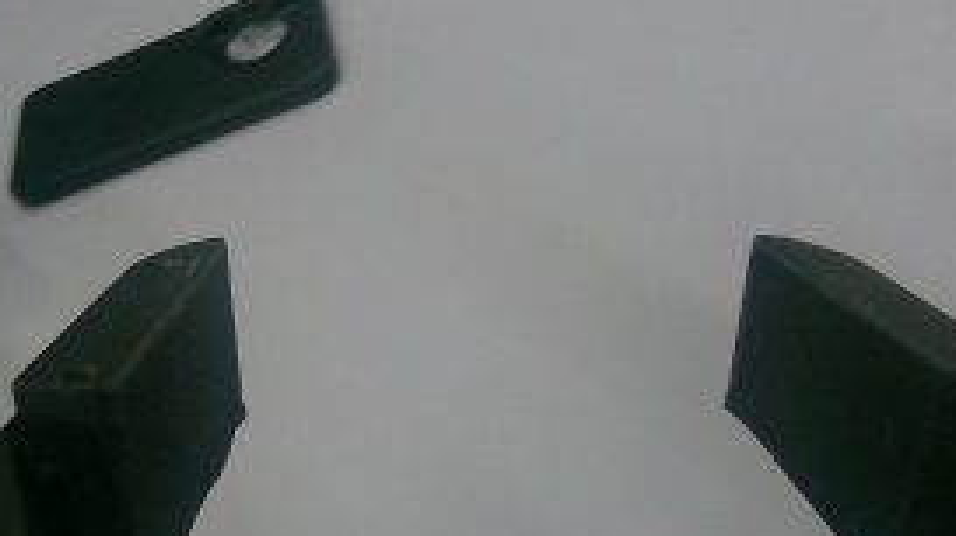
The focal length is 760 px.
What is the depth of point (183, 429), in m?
0.084
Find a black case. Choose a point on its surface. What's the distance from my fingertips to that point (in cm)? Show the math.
Where the fingertips would meet: at (493, 348), depth ≈ 11.2 cm
Black case: at (169, 82), depth ≈ 35.7 cm
Ahead = object depth - fingertip depth = 35.7 - 11.2 = 24.5 cm
Right of the fingertips ≈ -13.3 cm
Down from the fingertips ≈ -11.1 cm
Straight-line distance = √(ahead² + right² + down²) = √(24.5² + (-13.3)² + (-11.1)²) = 30.0 cm
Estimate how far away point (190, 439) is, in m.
0.087
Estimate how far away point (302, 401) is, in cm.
25.8
